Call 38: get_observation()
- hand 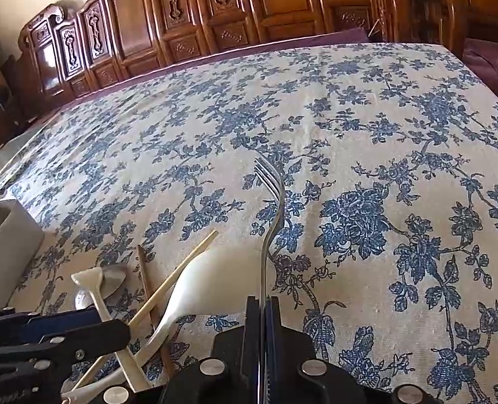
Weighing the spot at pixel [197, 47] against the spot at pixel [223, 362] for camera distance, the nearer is the spot at pixel [223, 362].
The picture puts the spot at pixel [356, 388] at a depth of 6 centimeters.
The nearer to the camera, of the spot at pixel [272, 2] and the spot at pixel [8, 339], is the spot at pixel [8, 339].
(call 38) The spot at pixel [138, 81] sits 119 centimeters from the camera.
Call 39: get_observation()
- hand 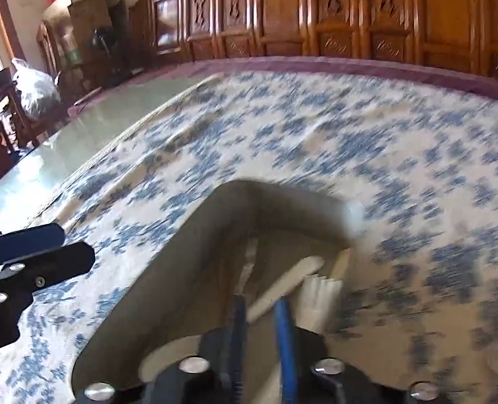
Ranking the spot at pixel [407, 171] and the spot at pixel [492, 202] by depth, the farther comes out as the spot at pixel [407, 171].
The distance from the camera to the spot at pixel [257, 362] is 18 centimeters.
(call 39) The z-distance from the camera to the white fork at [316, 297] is 19 centimeters.
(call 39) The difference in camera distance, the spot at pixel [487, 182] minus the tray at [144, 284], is 8 centimeters.
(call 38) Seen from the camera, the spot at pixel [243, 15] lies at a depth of 107 centimeters.
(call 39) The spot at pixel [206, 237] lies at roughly 25 centimeters from the camera.
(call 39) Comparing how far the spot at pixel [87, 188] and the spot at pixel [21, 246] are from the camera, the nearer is the spot at pixel [21, 246].
